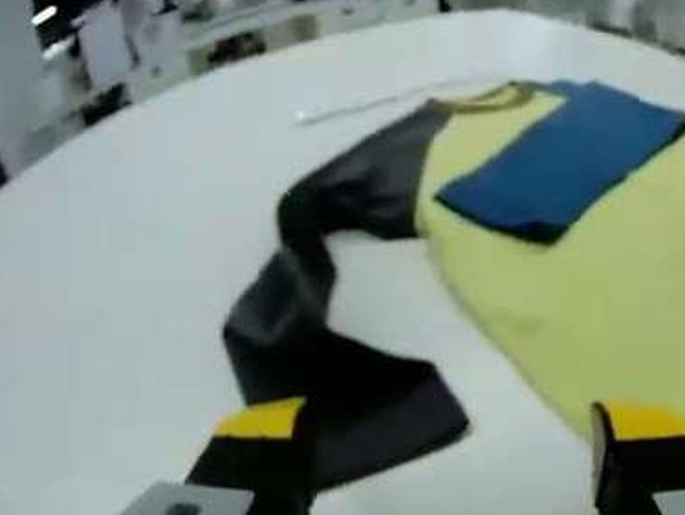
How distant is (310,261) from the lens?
0.755 feet

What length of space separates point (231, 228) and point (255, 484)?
241 mm

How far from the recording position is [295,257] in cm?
23.2

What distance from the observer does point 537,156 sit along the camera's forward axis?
267 mm

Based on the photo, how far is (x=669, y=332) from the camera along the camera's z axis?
13.7cm

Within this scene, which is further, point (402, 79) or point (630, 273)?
point (402, 79)

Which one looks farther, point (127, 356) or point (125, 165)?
point (125, 165)

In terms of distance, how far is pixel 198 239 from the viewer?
297 mm

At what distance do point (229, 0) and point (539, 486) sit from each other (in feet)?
20.48

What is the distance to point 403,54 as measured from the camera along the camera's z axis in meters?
0.61

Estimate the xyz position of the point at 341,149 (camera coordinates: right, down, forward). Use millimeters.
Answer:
(-3, -100, 355)

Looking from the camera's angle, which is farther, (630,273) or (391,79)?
(391,79)

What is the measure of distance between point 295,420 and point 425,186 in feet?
0.68

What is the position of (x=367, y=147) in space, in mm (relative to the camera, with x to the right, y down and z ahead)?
(20, -97, 336)

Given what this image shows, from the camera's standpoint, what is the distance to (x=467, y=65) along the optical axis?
0.50 metres

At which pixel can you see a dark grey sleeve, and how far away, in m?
(328, 343), 0.178 m

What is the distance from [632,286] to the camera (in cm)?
16.4
